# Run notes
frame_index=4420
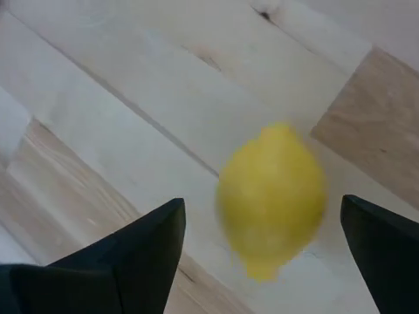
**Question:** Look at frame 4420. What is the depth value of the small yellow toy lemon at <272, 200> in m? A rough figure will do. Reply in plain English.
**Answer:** Along the camera's viewing axis, the small yellow toy lemon at <272, 200> is 0.11m out.

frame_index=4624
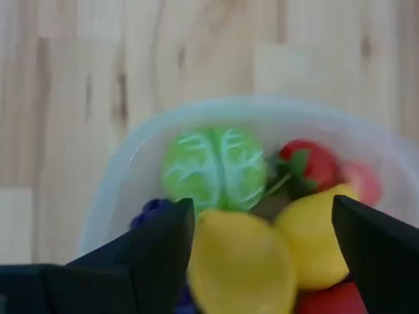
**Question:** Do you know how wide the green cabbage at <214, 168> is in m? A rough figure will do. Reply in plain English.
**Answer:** The physical width of the green cabbage at <214, 168> comes out to 0.05m.

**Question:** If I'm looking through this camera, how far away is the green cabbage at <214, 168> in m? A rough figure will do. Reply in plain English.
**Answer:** From the lens, the green cabbage at <214, 168> is about 0.13m away.

